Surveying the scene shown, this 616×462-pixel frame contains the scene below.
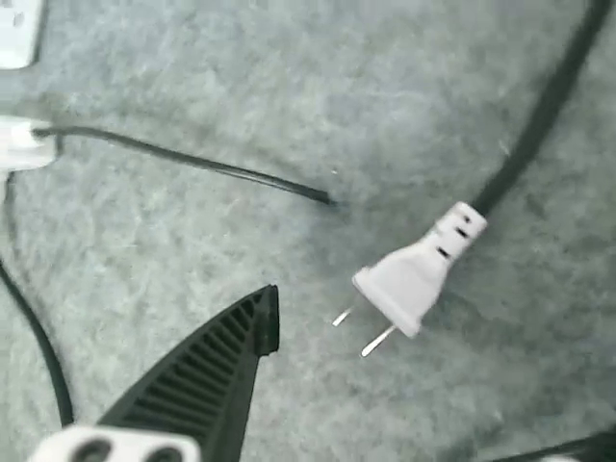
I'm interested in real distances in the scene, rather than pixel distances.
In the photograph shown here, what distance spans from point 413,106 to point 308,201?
0.149ft

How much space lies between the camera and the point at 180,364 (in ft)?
0.31

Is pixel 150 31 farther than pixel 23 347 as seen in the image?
No

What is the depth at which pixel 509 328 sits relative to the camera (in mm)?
123

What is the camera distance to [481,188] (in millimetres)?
127

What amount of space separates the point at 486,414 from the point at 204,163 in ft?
0.41

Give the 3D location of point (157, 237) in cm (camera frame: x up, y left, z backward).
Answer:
(-0.2, 6.3, -17.4)

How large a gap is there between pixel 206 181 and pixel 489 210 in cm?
10.1

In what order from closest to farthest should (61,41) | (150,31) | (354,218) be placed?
(354,218) < (150,31) < (61,41)

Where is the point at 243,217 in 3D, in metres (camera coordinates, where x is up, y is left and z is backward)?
(0.005, 0.027, -0.158)

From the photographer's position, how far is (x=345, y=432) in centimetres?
14.1

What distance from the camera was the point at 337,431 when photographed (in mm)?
142

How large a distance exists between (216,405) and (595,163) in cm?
11.2

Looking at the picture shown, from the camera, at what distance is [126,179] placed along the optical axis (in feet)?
0.59

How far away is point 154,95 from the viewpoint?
0.18 metres

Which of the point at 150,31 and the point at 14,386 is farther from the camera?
the point at 14,386

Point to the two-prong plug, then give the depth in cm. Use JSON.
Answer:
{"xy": [416, 281], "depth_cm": 13.0}

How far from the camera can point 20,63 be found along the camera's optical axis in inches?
8.34
